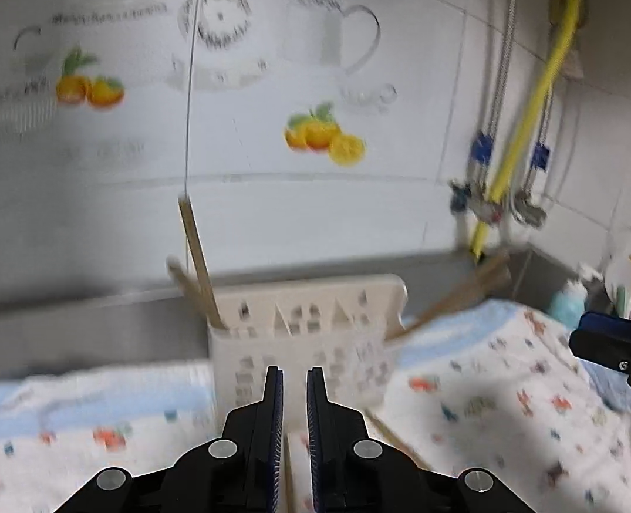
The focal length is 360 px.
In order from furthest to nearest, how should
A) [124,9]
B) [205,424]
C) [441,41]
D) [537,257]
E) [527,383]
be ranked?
[537,257], [527,383], [441,41], [205,424], [124,9]

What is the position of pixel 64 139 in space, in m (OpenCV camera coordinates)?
(-0.224, -0.112, 0.258)

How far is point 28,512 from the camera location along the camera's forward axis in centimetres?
18.4

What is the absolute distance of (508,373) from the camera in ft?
1.53

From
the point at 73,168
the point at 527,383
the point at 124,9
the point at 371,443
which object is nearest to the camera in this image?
the point at 371,443

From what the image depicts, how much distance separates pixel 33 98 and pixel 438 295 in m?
0.59

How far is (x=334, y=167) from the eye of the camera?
402mm

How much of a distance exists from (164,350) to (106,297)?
9.2cm

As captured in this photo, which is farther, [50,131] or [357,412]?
[50,131]

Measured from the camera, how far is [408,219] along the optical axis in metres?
0.49

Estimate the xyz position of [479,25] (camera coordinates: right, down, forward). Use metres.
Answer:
(0.229, -0.324, 0.389)

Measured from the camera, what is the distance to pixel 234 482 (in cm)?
6.7

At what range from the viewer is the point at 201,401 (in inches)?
14.21

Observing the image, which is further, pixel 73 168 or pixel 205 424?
pixel 205 424

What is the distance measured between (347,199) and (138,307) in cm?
26.5

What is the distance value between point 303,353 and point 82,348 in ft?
0.80

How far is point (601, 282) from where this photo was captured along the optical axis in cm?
49.7

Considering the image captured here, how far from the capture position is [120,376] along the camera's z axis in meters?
0.34

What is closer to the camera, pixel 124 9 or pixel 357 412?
pixel 357 412

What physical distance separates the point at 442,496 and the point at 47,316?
1.233 feet

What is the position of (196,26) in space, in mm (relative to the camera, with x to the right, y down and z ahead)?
(-103, -212, 268)

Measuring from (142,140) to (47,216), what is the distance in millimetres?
120

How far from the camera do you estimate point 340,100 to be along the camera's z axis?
1.202ft
